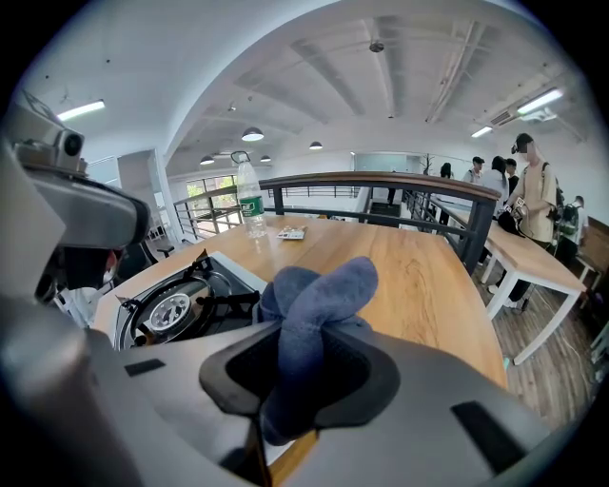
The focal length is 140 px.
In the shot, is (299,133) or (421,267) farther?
(299,133)

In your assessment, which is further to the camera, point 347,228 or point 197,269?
point 347,228

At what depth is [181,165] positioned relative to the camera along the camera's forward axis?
361.0cm

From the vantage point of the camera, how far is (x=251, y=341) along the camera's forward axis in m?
0.066

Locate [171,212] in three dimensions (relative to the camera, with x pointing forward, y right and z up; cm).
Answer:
(257.8, -303.6, 86.9)

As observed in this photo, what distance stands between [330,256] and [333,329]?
12.63 inches

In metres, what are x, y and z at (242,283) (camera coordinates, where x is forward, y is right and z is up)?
(0.188, -0.085, -0.047)

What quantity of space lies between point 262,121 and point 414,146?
5.111 meters

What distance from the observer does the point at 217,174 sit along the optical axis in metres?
4.846

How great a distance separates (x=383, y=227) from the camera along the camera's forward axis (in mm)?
572

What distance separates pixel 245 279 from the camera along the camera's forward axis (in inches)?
7.78

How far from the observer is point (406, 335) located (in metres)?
0.172

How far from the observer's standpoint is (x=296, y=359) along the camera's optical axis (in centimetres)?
8.3

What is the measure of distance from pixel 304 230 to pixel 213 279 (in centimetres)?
41.7

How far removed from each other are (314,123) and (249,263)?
6.285 meters

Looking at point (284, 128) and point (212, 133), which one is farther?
point (284, 128)

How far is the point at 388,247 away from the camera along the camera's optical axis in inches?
16.41
